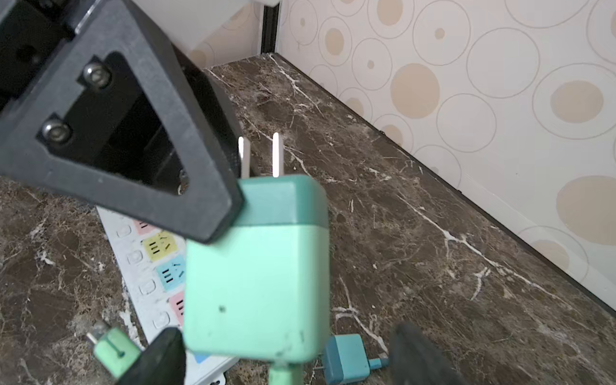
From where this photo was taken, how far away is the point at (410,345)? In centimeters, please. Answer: 8.9 cm
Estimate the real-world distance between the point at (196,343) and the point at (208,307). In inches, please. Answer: 0.4 in
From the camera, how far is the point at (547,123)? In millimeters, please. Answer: 512 mm
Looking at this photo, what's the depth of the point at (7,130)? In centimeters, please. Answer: 9.5 cm
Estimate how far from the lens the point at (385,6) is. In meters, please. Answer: 0.611 m
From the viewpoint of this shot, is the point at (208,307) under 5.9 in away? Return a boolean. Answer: True
